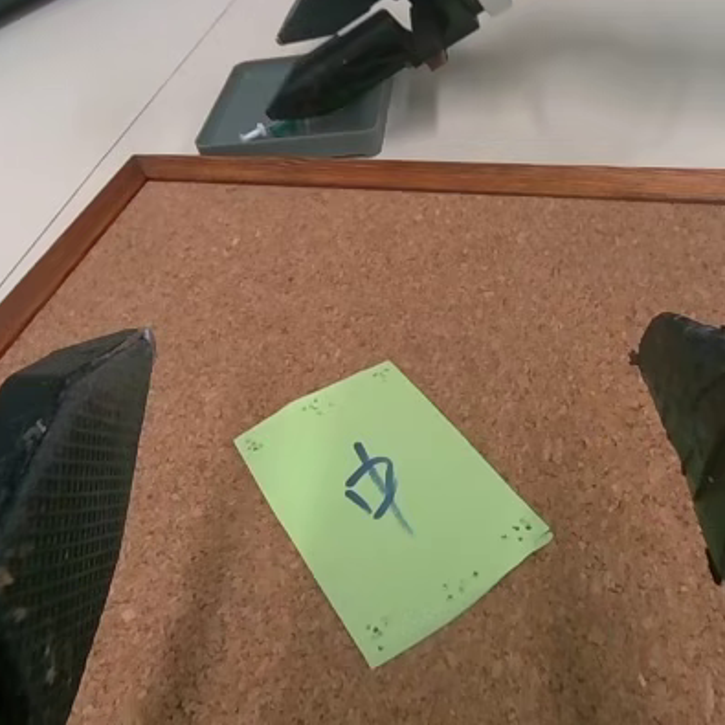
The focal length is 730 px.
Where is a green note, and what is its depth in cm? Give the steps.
Pixel: (406, 533)
Edge pixels: (303, 555), (474, 448)
Apparent size = √((474 - 303)² + (555 - 448)²) = 202 px
True size ≈ 5.2 cm
Depth = focal length · true size / apparent size = 730 · 5.2 / 202 = 18.8 cm
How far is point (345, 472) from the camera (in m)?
0.19
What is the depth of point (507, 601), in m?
0.16
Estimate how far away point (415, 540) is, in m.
0.17
